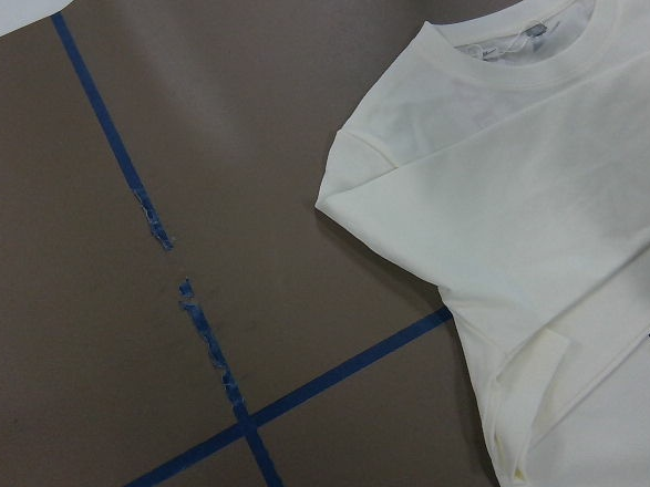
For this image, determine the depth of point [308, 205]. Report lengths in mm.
406mm
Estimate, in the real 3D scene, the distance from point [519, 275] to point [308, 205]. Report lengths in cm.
16.9cm
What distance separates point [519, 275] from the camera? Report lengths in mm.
382mm
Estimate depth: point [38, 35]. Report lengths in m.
0.458m
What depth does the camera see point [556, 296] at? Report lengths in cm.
37.6cm
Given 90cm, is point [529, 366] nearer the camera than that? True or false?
true
